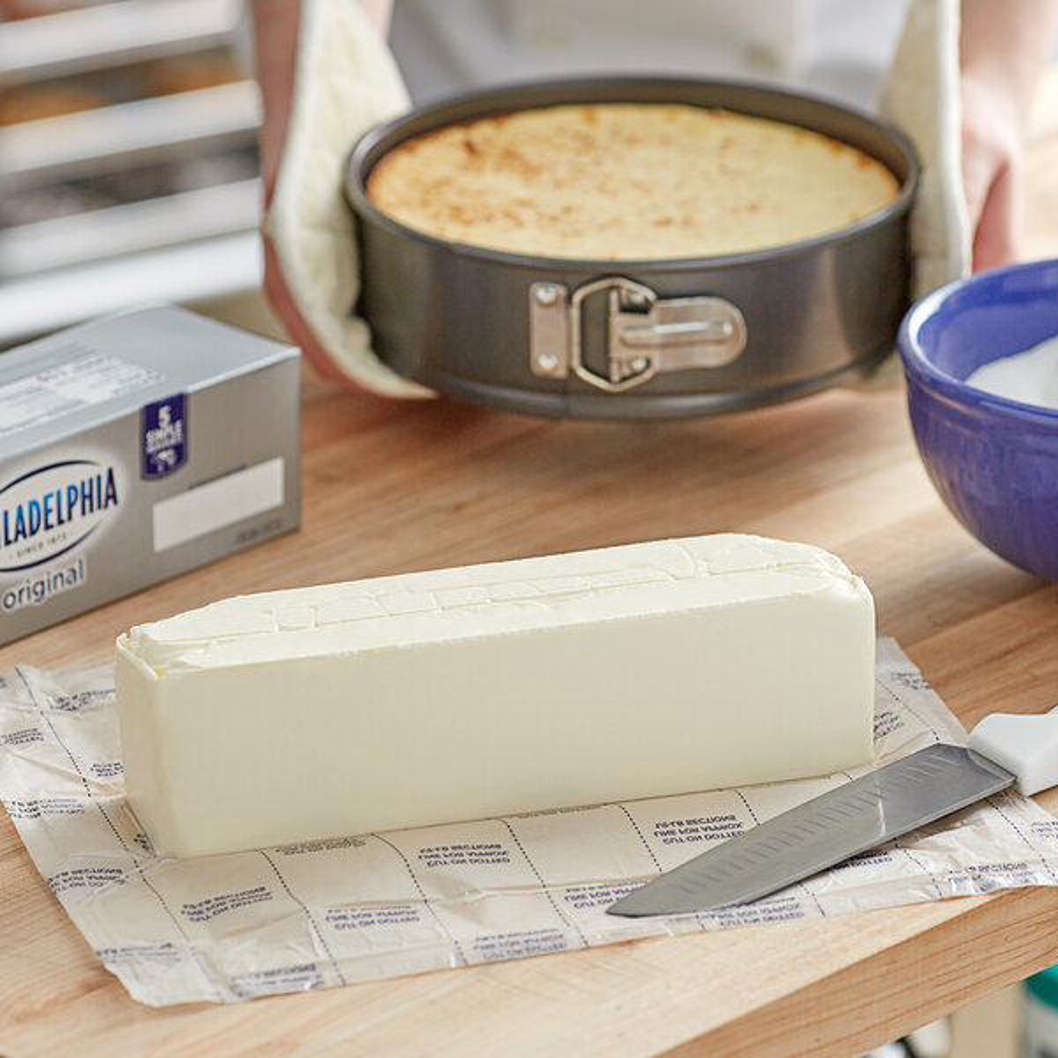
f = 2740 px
Of the metal clasp and the block of cream cheese, the bigger one in real life is the block of cream cheese.
Looking through the camera, the white label on box seen at [217, 505] is about 41 inches away.
Straight-line distance, the metal clasp seen at [630, 332] to the white label on box seen at [217, 505]: 7 inches.
The metal clasp is at a depth of 40 inches.
